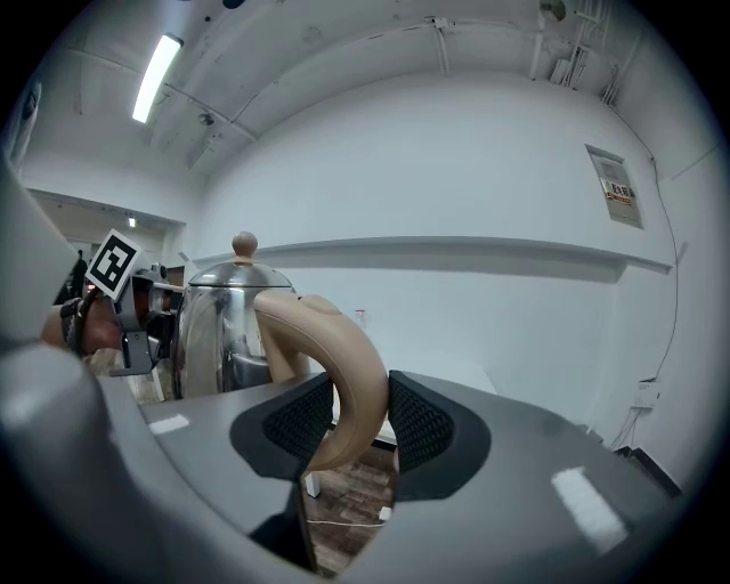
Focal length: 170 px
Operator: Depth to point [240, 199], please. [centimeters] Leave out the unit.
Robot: 152
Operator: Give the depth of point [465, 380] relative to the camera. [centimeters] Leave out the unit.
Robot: 76
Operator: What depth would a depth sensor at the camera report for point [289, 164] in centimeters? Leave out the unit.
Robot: 125
